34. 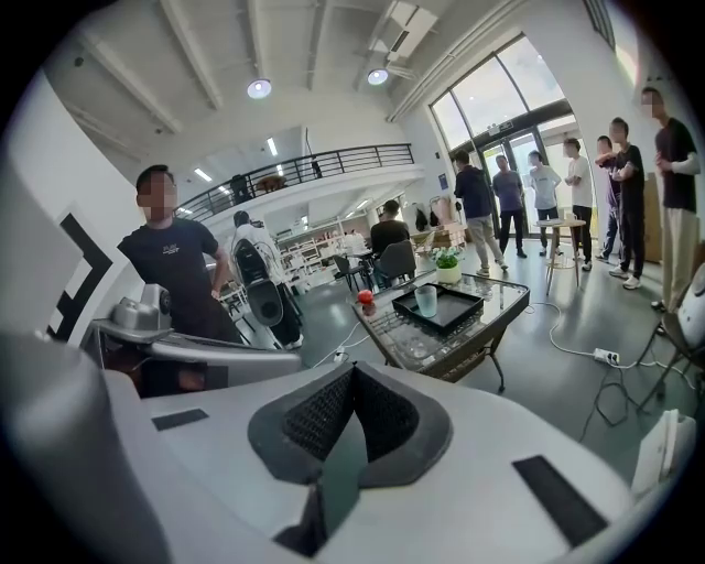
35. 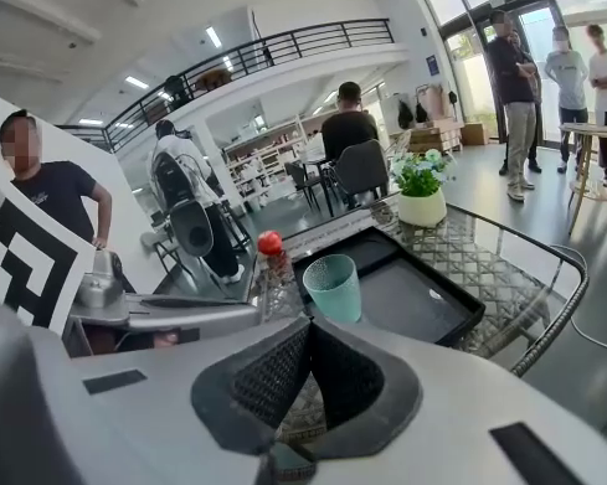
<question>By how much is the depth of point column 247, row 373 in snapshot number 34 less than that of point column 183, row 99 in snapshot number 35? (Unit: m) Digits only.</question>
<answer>2.94</answer>
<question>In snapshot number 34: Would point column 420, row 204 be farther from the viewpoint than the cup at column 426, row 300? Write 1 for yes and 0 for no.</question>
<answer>1</answer>
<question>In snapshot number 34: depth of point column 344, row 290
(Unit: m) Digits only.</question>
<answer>3.43</answer>
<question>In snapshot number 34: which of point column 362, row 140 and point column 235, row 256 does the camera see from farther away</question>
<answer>point column 362, row 140</answer>
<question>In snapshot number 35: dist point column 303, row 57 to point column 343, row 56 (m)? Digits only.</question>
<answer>0.89</answer>
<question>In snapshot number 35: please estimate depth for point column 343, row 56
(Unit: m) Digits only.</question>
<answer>2.89</answer>
